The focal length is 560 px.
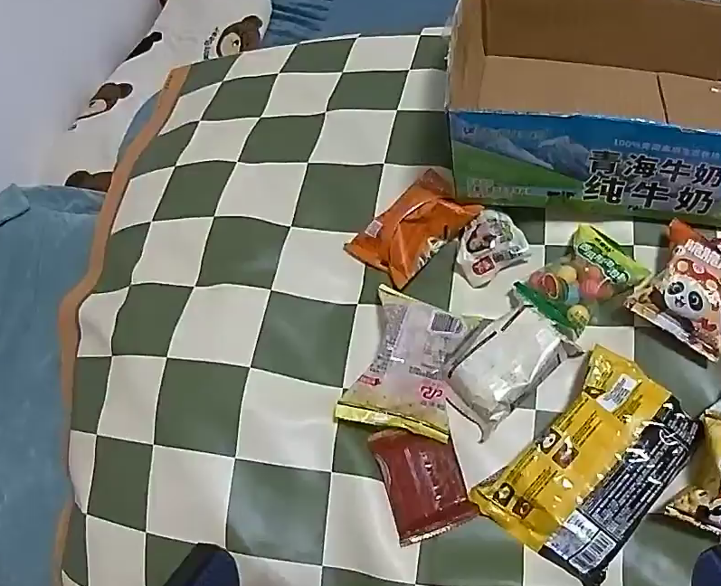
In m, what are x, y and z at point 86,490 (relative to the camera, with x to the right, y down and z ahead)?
(-0.265, 0.170, 0.456)

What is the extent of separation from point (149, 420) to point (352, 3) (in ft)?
4.219

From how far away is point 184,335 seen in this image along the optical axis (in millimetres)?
498

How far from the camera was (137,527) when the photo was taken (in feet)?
1.388

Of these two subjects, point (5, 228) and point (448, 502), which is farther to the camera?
point (5, 228)

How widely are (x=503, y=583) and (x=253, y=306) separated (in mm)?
314

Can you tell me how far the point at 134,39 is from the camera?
1.340 metres

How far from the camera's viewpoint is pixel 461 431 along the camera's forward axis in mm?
377

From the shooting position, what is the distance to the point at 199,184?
61.0cm

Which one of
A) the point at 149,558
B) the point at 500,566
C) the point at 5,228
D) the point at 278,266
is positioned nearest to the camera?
the point at 500,566

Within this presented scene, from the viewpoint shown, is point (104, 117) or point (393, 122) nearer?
point (393, 122)

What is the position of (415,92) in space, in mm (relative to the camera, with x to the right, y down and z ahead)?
(54, -226, 599)

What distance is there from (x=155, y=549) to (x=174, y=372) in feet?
0.508

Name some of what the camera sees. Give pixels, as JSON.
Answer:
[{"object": "dark red packet", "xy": [426, 485]}, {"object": "yellow packet", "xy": [571, 453]}, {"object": "black packet", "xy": [627, 505]}]

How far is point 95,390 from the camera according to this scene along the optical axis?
505 mm

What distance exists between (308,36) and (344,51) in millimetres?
754

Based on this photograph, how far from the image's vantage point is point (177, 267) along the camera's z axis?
0.549 meters

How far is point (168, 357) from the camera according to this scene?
1.603ft
